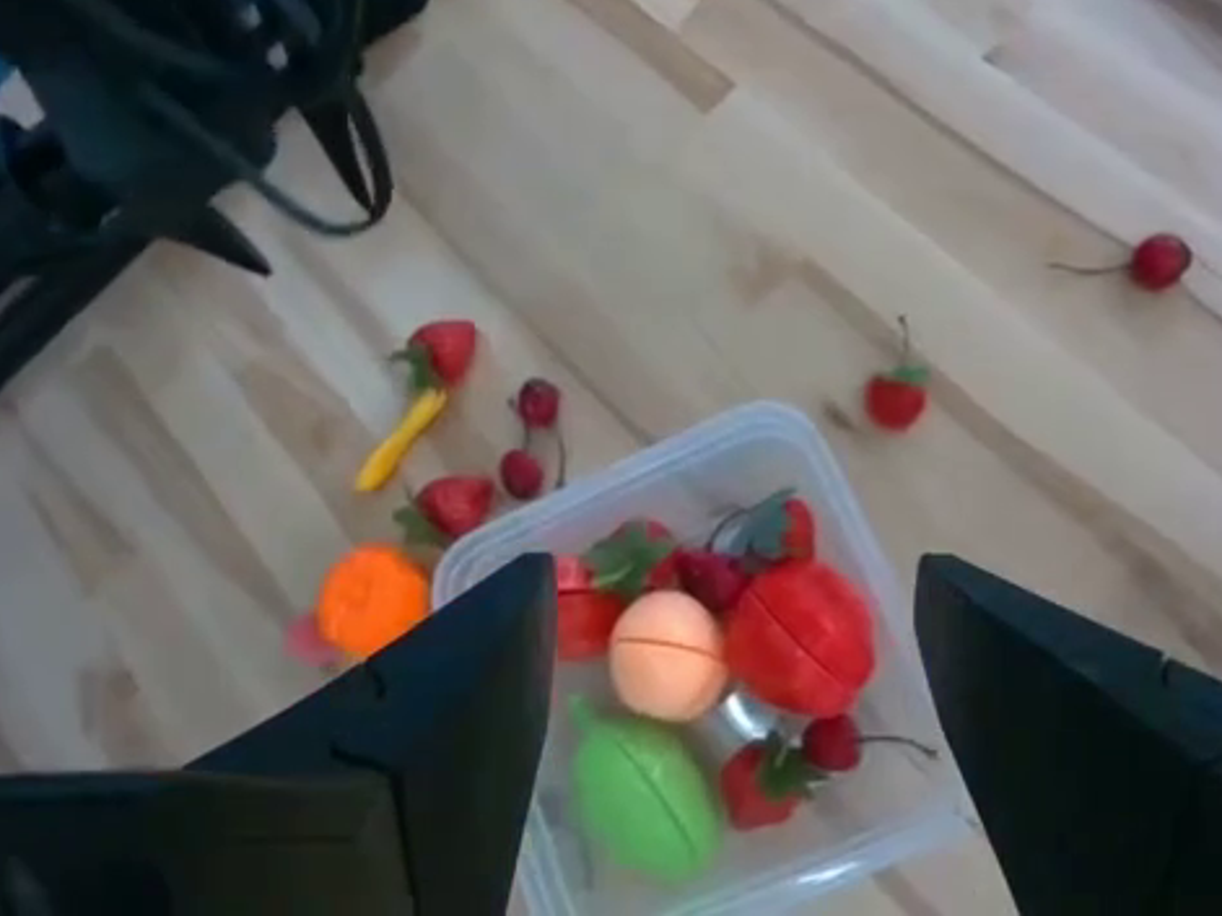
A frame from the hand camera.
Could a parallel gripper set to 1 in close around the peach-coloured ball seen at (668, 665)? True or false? false
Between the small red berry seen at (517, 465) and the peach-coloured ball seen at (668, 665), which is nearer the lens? peach-coloured ball
